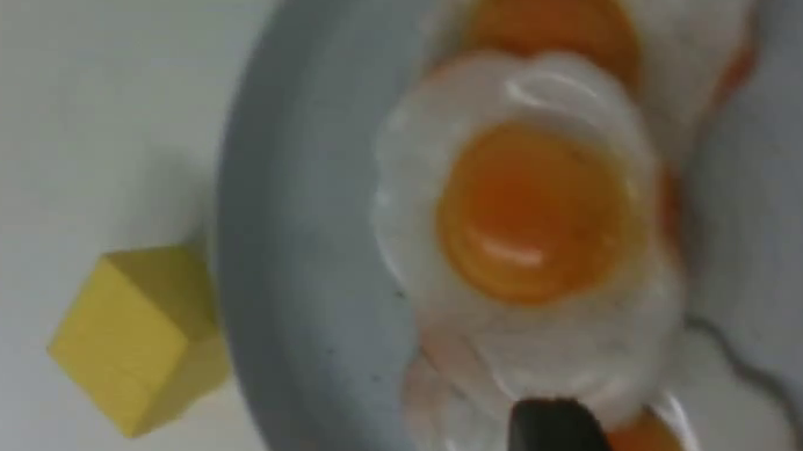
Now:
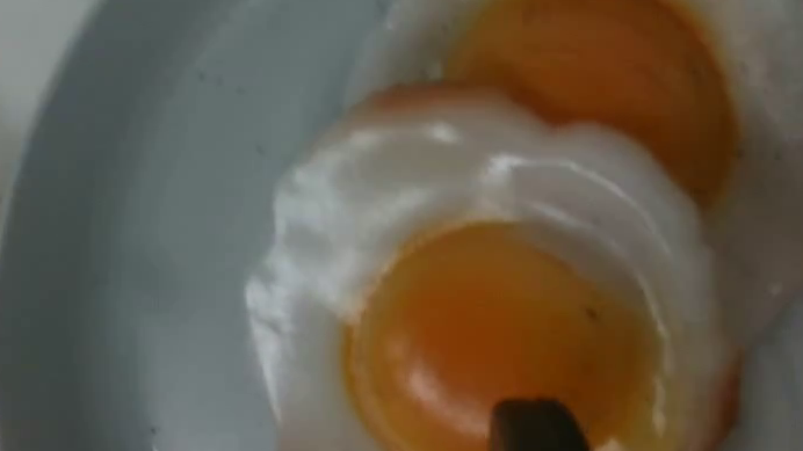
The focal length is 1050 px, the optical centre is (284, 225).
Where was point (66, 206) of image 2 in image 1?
[248, 202]
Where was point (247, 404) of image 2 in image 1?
[389, 306]
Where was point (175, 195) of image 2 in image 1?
[315, 182]
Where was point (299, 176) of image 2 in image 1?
[388, 132]
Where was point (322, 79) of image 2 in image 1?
[391, 82]
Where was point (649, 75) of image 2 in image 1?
[575, 16]
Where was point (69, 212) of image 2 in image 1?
[250, 206]
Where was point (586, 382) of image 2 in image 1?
[582, 196]
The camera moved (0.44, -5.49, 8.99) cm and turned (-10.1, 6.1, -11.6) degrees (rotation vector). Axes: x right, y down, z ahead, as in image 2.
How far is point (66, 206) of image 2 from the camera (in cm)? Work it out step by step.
Same point in image 1: (248, 202)
Lens distortion: small
Without the rotation = (248, 202) rotated by (10.1, -6.1, 11.6) degrees = (158, -4)
Disparity in y = -4 - 206 = -210 px
Pixels from centre = -4 - 225 = -229 px
Depth = (focal length * move down - pixels from centre * move ahead) / disparity = (1050 * (-5.49) - (-229) * 8.99) / (-210) = (-5764.5 - (-2058.71)) / (-210) = -3705.79 / (-210) = 17.6 cm
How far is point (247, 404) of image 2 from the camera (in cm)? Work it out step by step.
Same point in image 1: (389, 306)
Lens distortion: small
Without the rotation = (389, 306) rotated by (10.1, -6.1, 11.6) degrees = (278, 130)
Disparity in y = 130 - 404 = -274 px
Pixels from centre = 130 - 225 = -95 px
Depth = (focal length * move down - pixels from centre * move ahead) / disparity = (1050 * (-5.49) - (-95) * 8.99) / (-274) = (-5764.5 - (-854.05)) / (-274) = -4910.45 / (-274) = 17.9 cm
